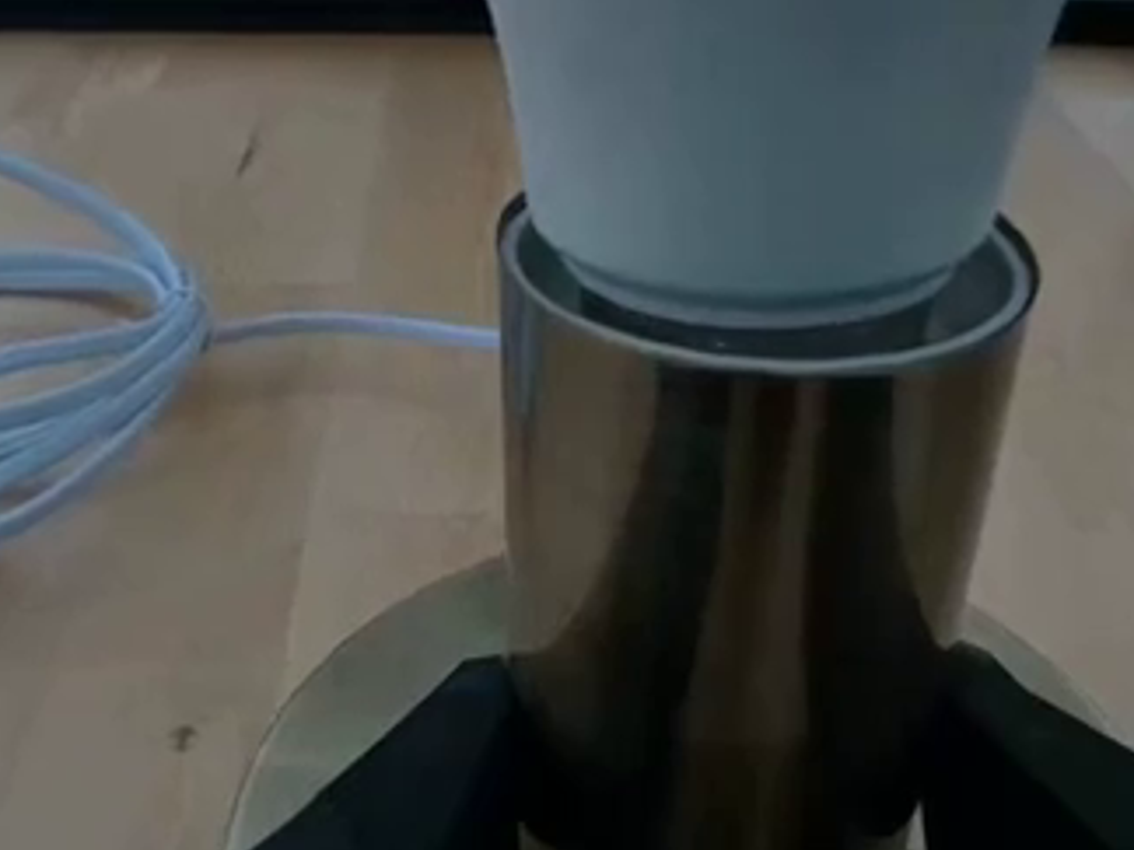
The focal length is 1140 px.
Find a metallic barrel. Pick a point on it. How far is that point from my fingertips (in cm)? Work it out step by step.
Where the fingertips would meet: pixel (726, 708), depth ≈ 11.0 cm
Metallic barrel: pixel (747, 466), depth ≈ 7.1 cm
Forward = object depth - fingertip depth = 7.1 - 11.0 = -3.9 cm
Right of the fingertips ≈ -0.2 cm
Down from the fingertips ≈ -2.2 cm
Distance = √(forward² + right² + down²) = √((-3.9)² + (-0.2)² + (-2.2)²) = 4.5 cm
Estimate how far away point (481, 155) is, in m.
0.380
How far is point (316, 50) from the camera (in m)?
0.441
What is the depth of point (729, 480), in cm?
7.2
